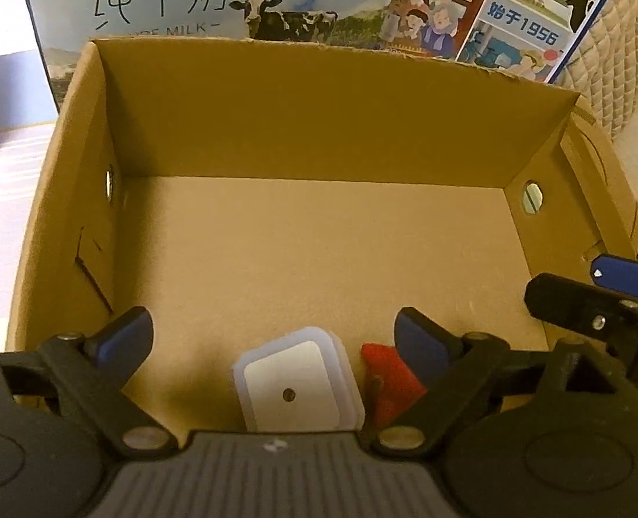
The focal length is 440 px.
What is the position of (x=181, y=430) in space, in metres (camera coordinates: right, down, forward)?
(-0.078, 0.103, 0.234)

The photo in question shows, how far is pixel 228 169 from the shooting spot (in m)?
0.301

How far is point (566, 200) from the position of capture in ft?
0.955

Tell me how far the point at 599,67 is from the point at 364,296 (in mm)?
547

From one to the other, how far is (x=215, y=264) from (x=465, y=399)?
229 mm

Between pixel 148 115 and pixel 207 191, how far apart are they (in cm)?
7.9

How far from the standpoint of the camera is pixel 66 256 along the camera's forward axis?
6.51 inches

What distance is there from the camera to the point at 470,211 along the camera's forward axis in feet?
1.156

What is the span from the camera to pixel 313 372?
0.717ft

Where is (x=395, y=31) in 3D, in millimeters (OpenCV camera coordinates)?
(79, -218, 379)

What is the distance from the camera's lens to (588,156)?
10.23 inches

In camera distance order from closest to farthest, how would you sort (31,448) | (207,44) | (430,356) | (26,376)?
(31,448)
(26,376)
(430,356)
(207,44)

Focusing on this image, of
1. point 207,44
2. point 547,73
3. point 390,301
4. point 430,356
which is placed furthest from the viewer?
point 547,73

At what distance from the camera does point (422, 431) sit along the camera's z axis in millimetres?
67

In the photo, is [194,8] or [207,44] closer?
[207,44]

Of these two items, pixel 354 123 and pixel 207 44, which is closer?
pixel 207 44

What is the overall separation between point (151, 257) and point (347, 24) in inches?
9.16

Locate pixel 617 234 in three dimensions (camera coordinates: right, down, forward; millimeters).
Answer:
(199, -10, 240)

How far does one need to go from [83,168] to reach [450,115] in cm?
22.9

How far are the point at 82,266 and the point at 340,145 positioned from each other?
18.5cm

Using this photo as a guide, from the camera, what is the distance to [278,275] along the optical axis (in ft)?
0.952

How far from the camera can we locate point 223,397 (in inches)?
9.78

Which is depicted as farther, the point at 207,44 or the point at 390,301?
the point at 390,301
